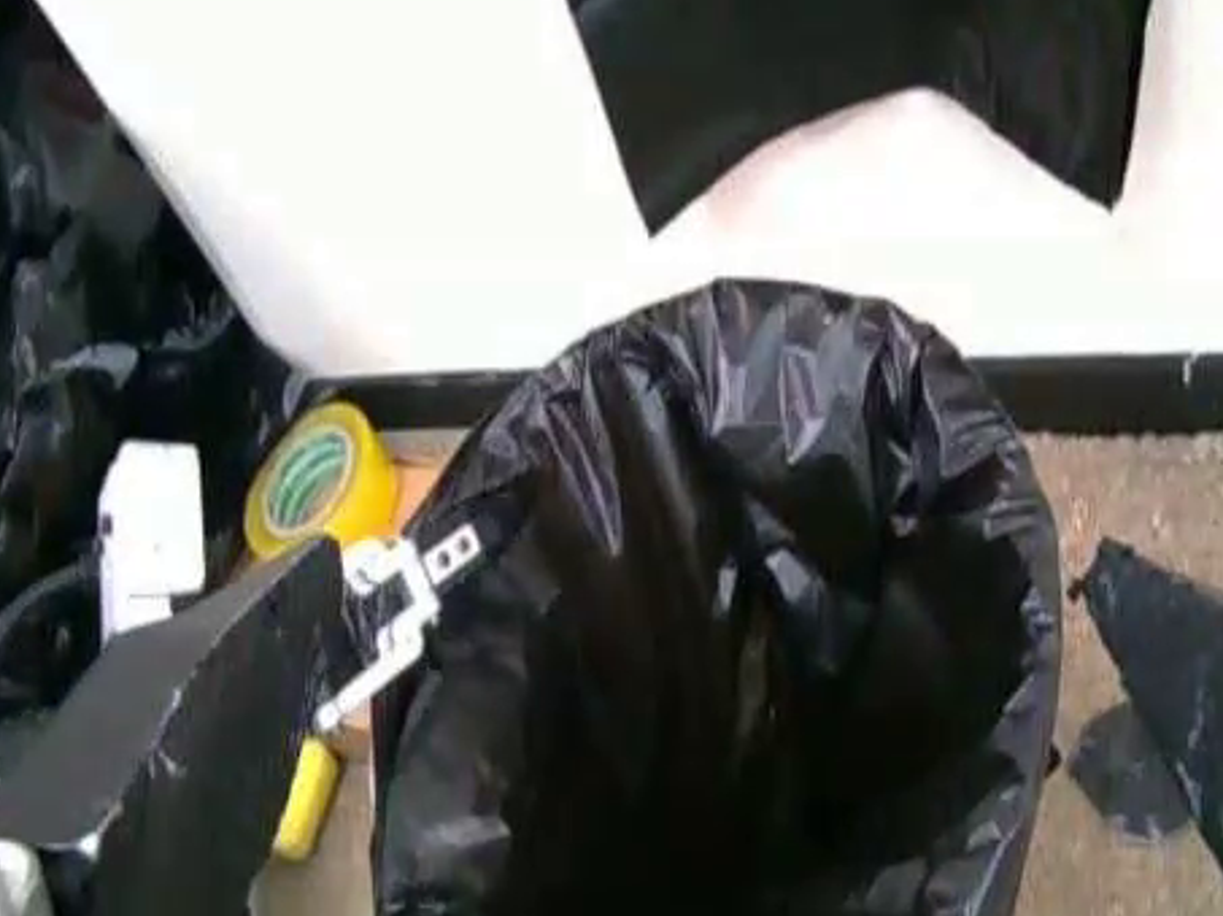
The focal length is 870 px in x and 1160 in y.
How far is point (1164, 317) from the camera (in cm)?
53.7
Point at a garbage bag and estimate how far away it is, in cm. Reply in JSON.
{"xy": [738, 20], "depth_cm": 46.4}
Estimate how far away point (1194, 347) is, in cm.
54.4
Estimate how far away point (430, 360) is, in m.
0.791
